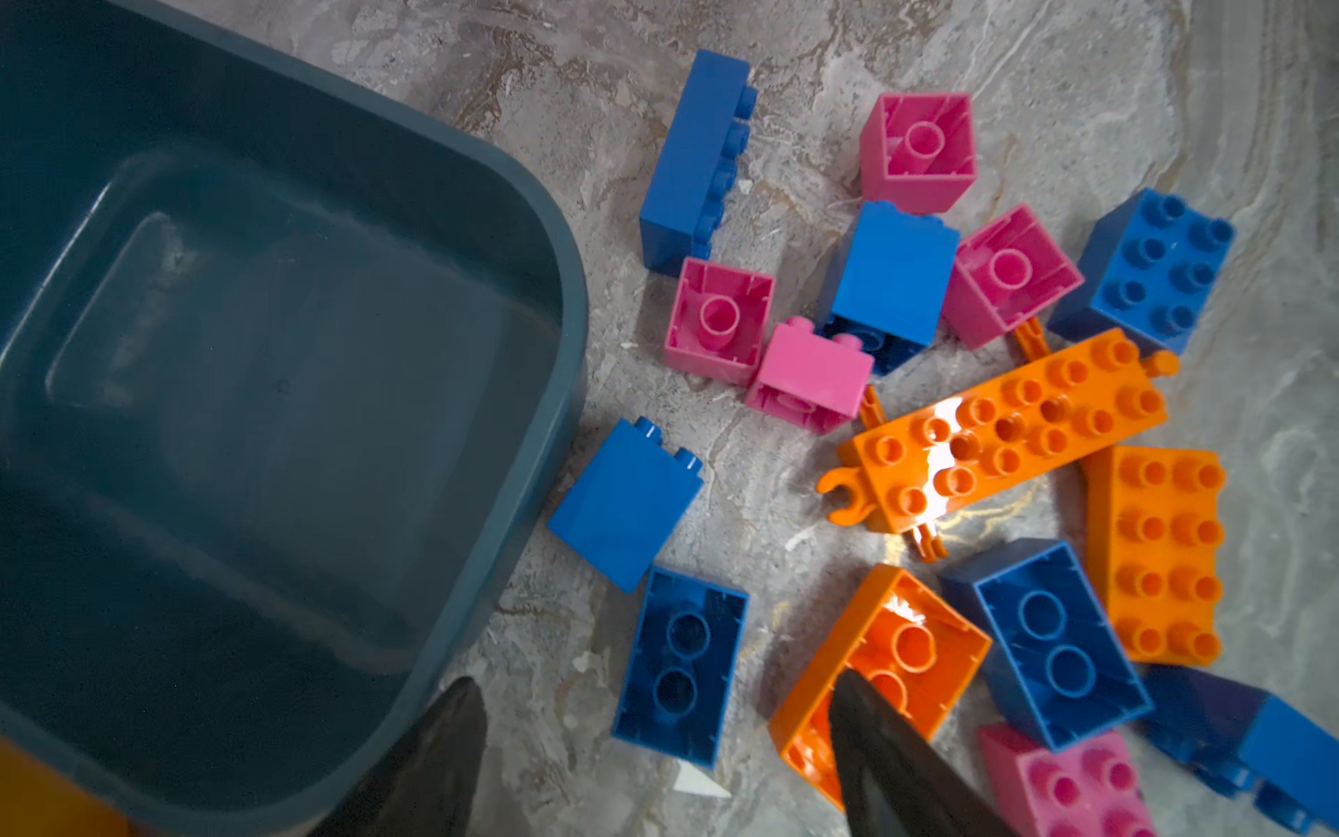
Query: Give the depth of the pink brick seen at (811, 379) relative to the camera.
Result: 14 cm
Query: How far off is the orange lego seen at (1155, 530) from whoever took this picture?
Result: 15 cm
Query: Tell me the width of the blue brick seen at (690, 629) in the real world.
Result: 3 cm
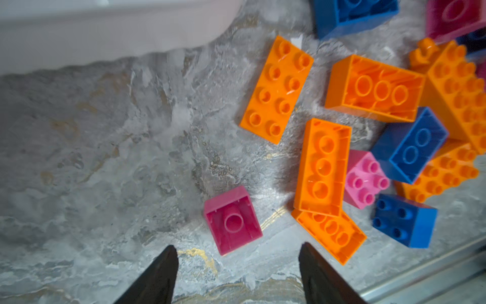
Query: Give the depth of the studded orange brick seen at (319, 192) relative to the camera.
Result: 13 cm
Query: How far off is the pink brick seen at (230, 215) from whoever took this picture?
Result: 12 cm
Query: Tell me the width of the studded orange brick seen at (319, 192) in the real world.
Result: 3 cm
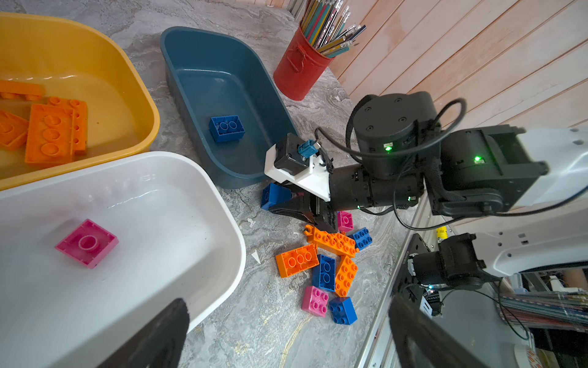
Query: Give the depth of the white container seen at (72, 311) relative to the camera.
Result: 19 cm
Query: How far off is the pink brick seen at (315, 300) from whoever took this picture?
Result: 31 cm
